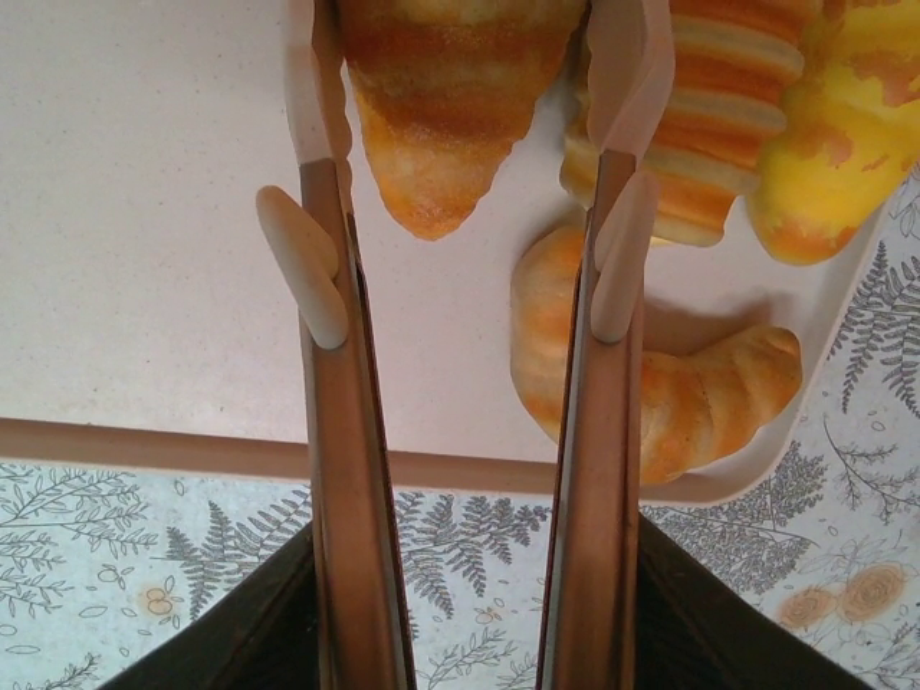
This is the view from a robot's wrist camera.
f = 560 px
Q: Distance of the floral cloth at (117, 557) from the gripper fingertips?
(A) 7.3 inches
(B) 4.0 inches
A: A
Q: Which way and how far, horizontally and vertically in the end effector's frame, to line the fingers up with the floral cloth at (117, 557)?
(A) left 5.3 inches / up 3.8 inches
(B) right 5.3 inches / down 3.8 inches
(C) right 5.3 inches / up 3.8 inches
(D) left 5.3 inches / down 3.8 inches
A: D
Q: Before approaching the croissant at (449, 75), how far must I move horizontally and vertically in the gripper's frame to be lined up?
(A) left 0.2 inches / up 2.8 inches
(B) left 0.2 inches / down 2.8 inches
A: A
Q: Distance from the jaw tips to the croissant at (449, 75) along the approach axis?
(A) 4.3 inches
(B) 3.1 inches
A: B
